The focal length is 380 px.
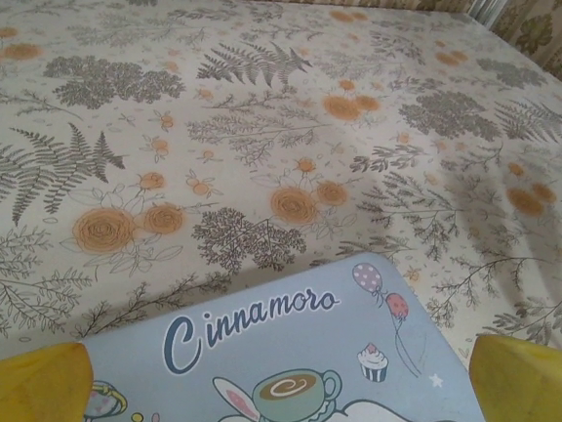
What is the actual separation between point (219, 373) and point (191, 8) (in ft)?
1.673

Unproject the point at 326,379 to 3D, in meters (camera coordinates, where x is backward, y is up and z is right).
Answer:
(-0.156, -0.070, 0.019)

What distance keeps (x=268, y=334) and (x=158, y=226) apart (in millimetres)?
148

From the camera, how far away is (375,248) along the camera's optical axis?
0.312 m

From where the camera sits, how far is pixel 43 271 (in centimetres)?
23.3

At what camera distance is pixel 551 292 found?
1.072ft

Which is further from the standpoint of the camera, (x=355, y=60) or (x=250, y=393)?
(x=355, y=60)

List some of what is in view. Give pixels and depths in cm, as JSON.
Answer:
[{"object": "pale blue tin", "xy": [289, 376], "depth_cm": 15.3}]

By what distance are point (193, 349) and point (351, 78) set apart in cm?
42.9

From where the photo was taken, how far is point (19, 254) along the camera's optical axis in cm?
23.6

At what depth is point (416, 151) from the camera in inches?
16.43

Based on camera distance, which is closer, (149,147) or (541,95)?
(149,147)

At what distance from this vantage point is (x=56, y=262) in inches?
9.40

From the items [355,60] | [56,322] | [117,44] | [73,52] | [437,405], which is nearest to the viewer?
[437,405]

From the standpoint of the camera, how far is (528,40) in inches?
29.48

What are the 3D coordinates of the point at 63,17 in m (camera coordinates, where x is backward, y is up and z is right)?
(-0.428, 0.221, -0.247)

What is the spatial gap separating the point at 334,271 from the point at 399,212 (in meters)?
0.178

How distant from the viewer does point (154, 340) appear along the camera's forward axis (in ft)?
0.488
